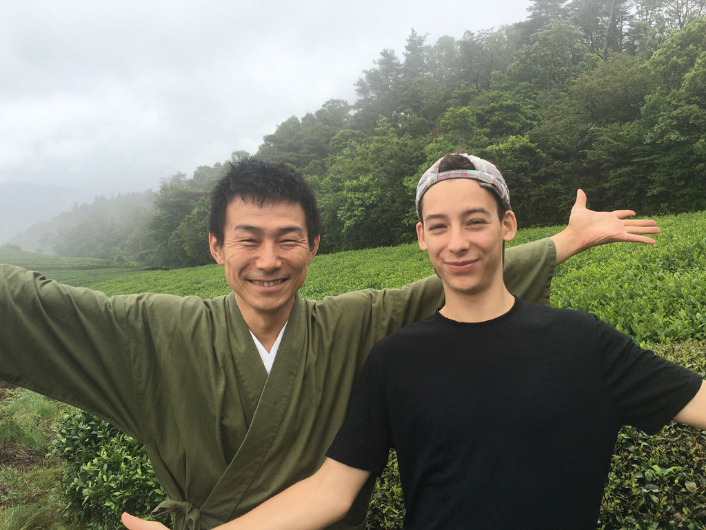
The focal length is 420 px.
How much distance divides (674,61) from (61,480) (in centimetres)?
2614

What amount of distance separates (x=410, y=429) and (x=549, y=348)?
0.49 metres

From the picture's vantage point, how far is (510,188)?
22.5 meters

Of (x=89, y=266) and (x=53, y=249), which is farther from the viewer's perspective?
(x=53, y=249)

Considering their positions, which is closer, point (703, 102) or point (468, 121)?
point (703, 102)

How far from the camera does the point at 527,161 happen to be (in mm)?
22500

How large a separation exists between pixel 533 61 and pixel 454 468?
3524cm

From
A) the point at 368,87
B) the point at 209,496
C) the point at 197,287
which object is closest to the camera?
the point at 209,496

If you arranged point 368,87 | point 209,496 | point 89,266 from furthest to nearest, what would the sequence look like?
1. point 368,87
2. point 89,266
3. point 209,496

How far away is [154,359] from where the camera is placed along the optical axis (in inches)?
61.9

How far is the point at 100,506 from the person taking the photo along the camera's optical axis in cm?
348

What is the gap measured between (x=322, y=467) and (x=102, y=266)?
38.3m

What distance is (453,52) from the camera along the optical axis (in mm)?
41000

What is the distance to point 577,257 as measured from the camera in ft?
24.1

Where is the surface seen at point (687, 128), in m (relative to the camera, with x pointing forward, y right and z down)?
(19.05, 15.02, -6.14)

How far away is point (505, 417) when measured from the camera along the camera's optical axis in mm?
1212

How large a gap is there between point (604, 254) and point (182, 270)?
2875cm

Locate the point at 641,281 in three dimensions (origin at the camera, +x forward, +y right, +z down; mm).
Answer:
(4262, 2897, 170)

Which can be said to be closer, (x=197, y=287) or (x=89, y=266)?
(x=197, y=287)

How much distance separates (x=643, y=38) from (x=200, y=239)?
37.4 m

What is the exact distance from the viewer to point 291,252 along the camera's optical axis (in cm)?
162

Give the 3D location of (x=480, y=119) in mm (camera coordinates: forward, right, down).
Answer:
(25906, 7807, -8859)

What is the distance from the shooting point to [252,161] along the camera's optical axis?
1762 mm
